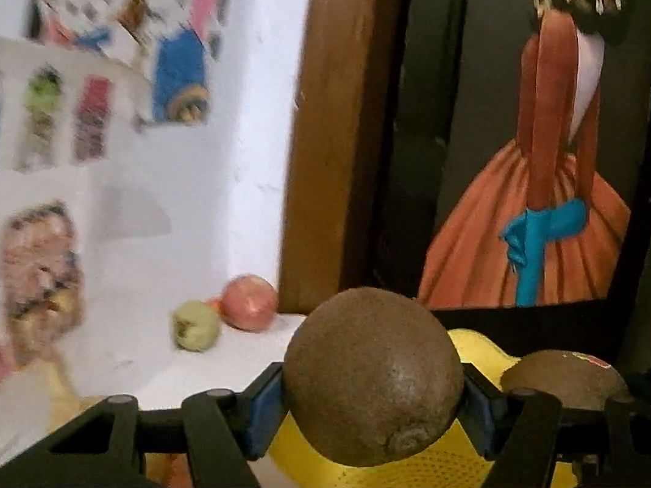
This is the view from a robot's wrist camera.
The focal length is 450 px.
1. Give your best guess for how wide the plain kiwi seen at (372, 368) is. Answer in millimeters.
Just about 51 mm.
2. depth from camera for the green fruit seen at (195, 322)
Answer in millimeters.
Somewhere near 432 mm.
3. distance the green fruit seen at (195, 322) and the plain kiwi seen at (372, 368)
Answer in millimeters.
Around 361 mm, point to point.
